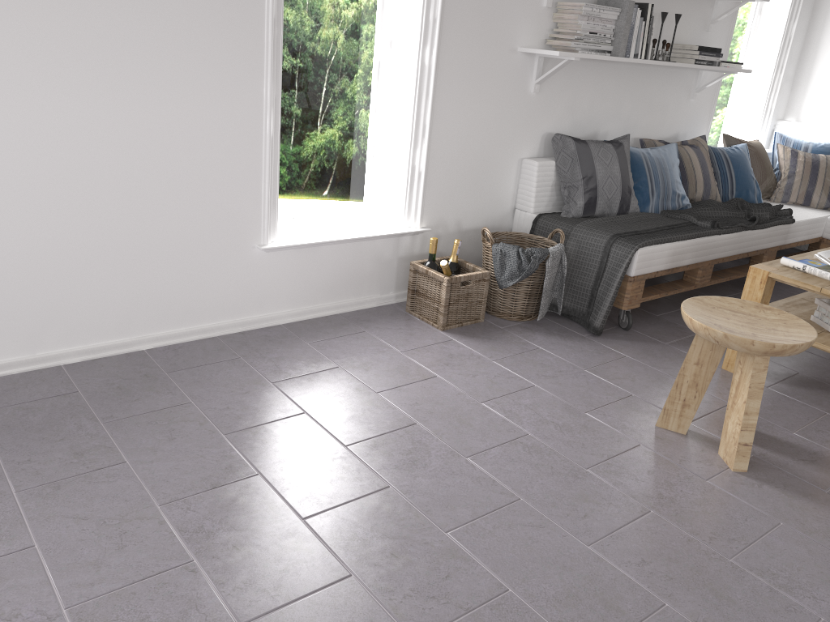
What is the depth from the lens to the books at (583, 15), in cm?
364.2
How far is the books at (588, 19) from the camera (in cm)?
366.1
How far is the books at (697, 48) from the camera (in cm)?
426.5
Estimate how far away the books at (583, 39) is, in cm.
369.1
